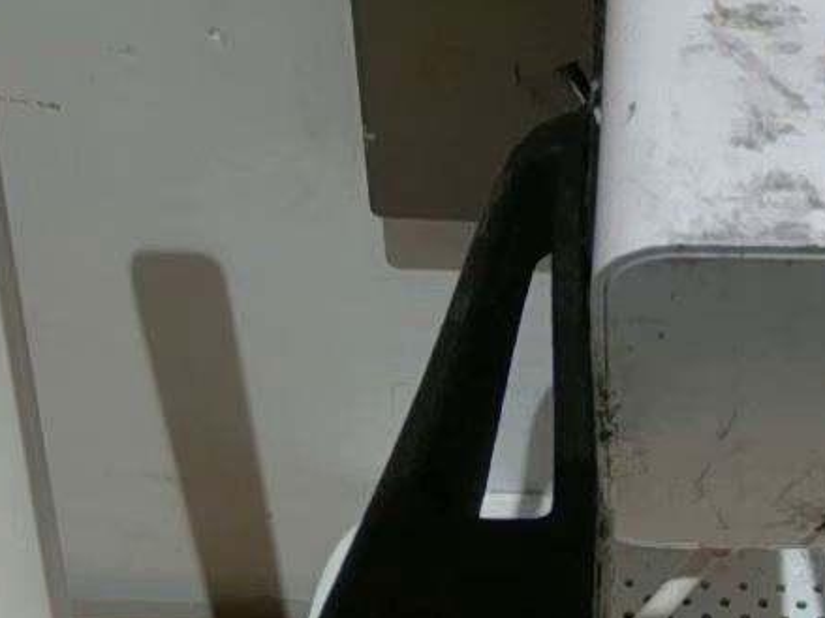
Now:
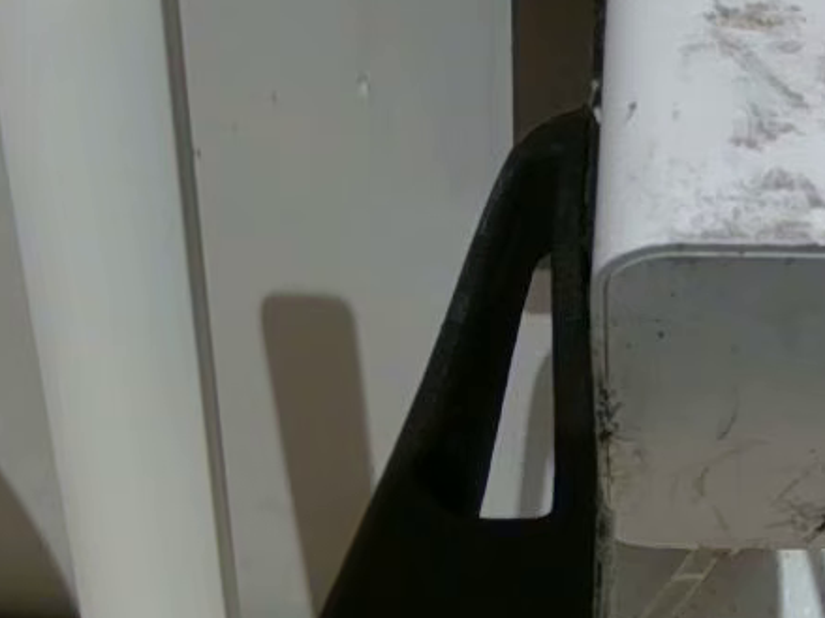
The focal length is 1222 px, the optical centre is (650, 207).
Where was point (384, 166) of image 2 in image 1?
[242, 118]
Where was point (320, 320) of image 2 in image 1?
[193, 278]
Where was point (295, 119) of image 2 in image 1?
[152, 70]
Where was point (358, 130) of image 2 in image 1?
[214, 81]
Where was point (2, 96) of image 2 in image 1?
out of view
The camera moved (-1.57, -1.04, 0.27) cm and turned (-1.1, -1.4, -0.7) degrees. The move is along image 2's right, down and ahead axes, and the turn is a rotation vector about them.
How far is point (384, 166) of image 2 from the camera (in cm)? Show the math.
In image 1: (242, 118)
Lens distortion: small
Corrected for the turn = (242, 118) rotated by (1.1, 1.4, 0.7) degrees = (276, 90)
Disparity in x = 276 - 384 = -108 px
Pixels from centre = 276 - 650 = -374 px
Depth = (focal length · move right - pixels from centre · move ahead) / disparity = (1222 · (-1.57) - (-374) · 0.27) / (-108) = (-1918.54 - (-100.98)) / (-108) = -1817.56 / (-108) = 16.8 cm
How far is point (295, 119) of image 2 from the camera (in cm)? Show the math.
In image 1: (152, 70)
Lens distortion: small
Corrected for the turn = (152, 70) rotated by (1.1, 1.4, 0.7) degrees = (187, 42)
Disparity in x = 187 - 295 = -108 px
Pixels from centre = 187 - 650 = -463 px
Depth = (focal length · move right - pixels from centre · move ahead) / disparity = (1222 · (-1.57) - (-463) · 0.27) / (-108) = (-1918.54 - (-125.01)) / (-108) = -1793.53 / (-108) = 16.6 cm
